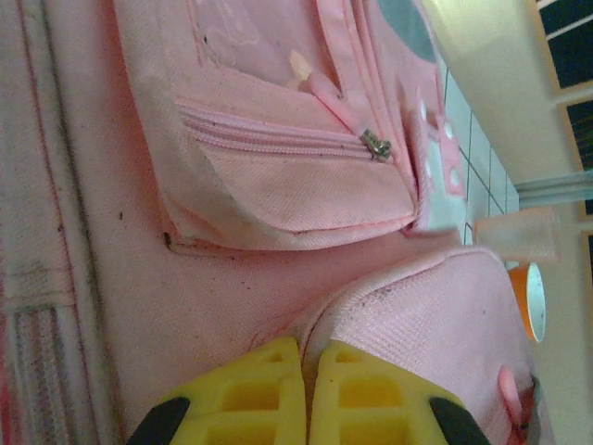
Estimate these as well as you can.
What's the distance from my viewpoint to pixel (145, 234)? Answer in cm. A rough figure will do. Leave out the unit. 10
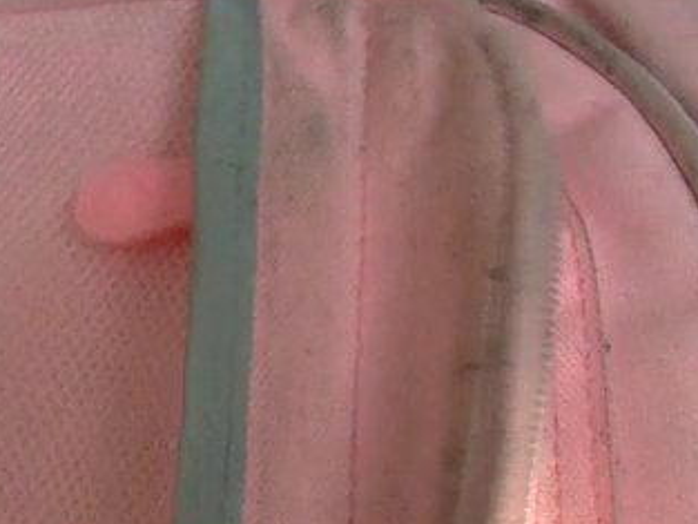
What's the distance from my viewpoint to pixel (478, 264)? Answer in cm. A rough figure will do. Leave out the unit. 11
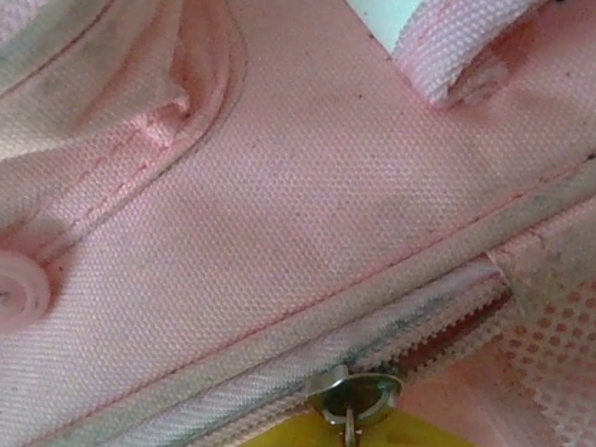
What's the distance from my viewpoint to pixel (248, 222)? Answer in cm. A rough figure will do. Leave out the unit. 9
